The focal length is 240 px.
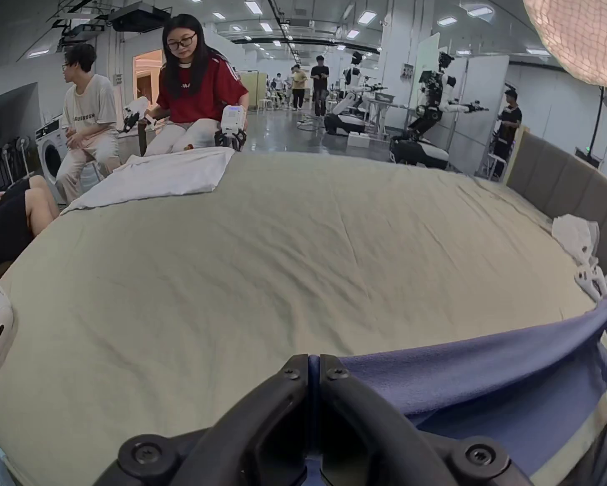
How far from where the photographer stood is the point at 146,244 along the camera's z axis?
16.19 inches

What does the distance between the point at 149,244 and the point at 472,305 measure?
613mm

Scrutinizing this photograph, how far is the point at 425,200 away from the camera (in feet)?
2.161

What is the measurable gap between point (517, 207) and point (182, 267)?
122.3 cm

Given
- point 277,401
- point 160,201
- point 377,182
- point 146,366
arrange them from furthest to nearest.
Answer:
point 377,182, point 160,201, point 146,366, point 277,401

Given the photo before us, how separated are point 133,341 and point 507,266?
742 millimetres

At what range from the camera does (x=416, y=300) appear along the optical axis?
0.336m

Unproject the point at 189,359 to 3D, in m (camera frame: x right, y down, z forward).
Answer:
(-0.140, 0.138, 0.242)

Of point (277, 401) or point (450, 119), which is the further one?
point (450, 119)

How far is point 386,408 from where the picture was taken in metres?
0.062

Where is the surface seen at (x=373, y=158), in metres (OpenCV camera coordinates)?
(0.878, -1.076, 2.794)

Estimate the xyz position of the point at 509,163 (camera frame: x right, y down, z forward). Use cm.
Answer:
(117.1, -47.9, 96.3)

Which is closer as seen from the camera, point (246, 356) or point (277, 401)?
point (277, 401)

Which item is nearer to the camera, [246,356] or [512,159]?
[246,356]

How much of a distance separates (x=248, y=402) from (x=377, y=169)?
91.0cm

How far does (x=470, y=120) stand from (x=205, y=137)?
320.9cm

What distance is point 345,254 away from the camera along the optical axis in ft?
1.381

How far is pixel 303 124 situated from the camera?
14.650 ft

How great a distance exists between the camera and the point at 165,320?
281mm

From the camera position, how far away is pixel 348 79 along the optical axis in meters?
3.296

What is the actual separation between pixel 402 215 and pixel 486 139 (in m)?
2.720

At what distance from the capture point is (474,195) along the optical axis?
2.536 feet

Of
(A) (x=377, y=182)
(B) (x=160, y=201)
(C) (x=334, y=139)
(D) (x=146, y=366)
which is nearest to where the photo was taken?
(D) (x=146, y=366)
